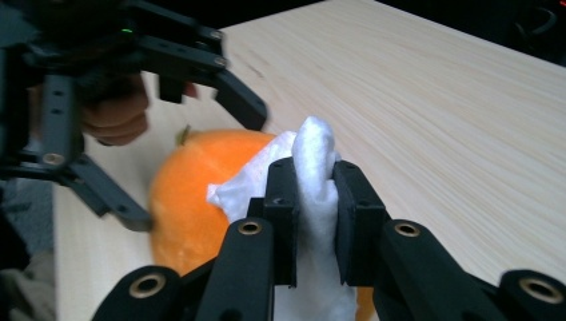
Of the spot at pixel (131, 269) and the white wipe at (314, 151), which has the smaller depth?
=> white wipe at (314, 151)
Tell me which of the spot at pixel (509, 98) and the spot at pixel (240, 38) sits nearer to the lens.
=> spot at pixel (509, 98)
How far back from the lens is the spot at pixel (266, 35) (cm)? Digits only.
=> 49.9
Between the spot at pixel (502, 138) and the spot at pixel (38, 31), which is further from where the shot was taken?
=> spot at pixel (502, 138)
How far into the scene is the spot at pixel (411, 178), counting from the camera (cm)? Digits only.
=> 26.1
